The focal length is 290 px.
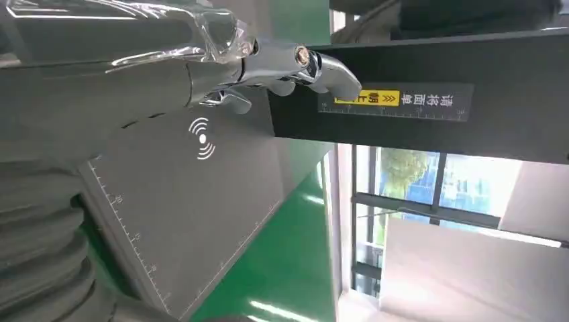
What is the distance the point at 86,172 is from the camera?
249 millimetres
